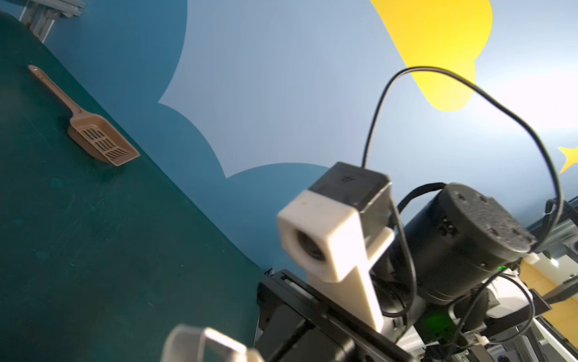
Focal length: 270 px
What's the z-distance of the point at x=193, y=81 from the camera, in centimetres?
Around 57.0 cm.

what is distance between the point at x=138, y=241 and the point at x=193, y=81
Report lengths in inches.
Around 12.9 in.

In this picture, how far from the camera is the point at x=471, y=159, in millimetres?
Estimated at 614 mm.

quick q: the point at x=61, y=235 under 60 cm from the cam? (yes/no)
Yes

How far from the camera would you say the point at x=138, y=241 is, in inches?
It's roughly 15.7 in from the lens.

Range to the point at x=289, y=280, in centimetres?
Looks like 18.5 cm.

